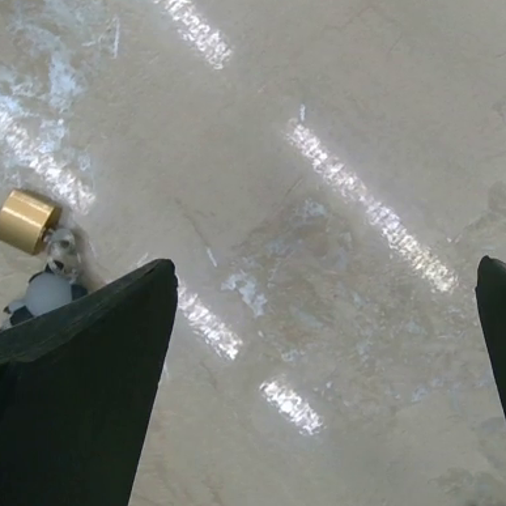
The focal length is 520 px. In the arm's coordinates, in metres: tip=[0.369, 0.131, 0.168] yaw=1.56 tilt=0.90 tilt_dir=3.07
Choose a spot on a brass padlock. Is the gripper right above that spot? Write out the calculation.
Brass padlock: at (28, 216)
Going straight down, the gripper lands at: (309, 243)
Offset right in the picture ≈ -0.154 m
Offset up in the picture ≈ 0.016 m
Picture right, in the arm's axes = (cos(yaw), sin(yaw)) = (cos(1.56), sin(1.56)) = (0.011, 1.000)
Picture up, in the arm's axes = (-sin(yaw), cos(yaw)) = (-1.000, 0.011)
Move = offset right × picture right + offset up × picture up = -0.154 × (0.011, 1.000) + 0.016 × (-1.000, 0.011) = (-0.018, -0.154) m
New position = tip + move = (0.369, 0.131) + (-0.018, -0.154) = (0.351, -0.023) m
Length of the move = √((-0.018)² + (-0.154)²) = 0.155 m
Lined up (within 0.02 m)? 0.155 ≥ 0.02, so no
